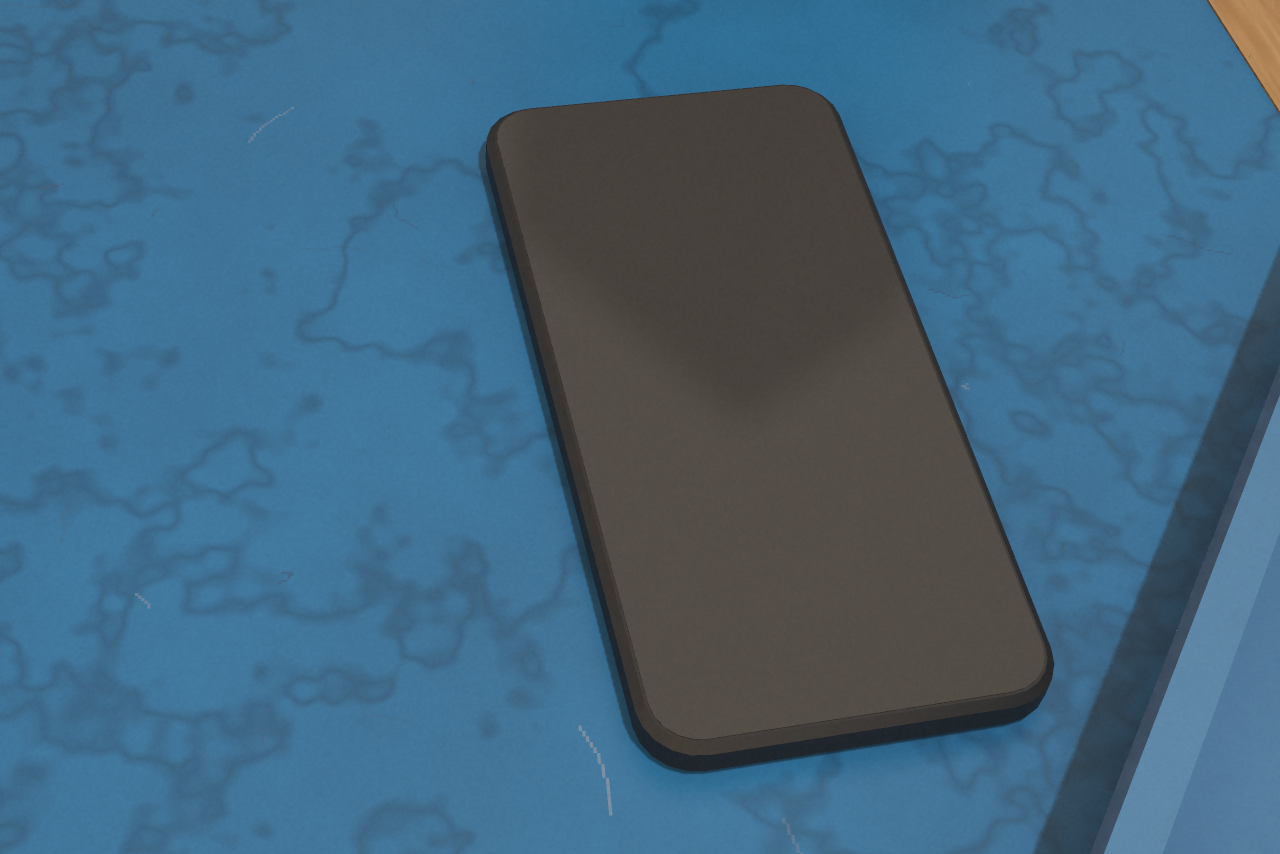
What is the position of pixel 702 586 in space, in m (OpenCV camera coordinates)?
(0.010, 0.027, 0.388)

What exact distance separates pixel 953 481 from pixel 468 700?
0.310 ft

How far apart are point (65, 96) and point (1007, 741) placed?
0.223 metres

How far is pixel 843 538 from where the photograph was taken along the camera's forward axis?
397 mm

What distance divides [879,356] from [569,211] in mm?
66

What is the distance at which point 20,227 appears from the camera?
435mm

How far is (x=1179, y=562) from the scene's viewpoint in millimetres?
411

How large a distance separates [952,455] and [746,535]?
42 millimetres

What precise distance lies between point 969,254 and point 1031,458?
5.1 cm

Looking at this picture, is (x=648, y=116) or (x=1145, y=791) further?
(x=648, y=116)

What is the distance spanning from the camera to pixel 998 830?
0.374 m

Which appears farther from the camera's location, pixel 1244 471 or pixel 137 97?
pixel 137 97

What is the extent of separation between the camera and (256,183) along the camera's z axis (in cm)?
44.8

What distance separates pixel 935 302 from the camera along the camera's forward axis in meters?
0.444

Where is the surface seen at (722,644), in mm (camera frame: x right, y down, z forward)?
(14, 36, 381)

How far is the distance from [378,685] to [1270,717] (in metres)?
0.149

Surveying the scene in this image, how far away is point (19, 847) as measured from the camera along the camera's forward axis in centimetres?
35.6

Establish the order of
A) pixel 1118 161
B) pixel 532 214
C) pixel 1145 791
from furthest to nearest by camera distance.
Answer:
pixel 1118 161
pixel 532 214
pixel 1145 791

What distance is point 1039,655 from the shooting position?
38.6 cm

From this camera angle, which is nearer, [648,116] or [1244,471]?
[1244,471]

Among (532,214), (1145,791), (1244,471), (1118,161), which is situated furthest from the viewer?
(1118,161)

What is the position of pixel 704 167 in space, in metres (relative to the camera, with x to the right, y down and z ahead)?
(0.013, -0.050, 0.450)

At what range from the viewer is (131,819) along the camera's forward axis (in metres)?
0.361
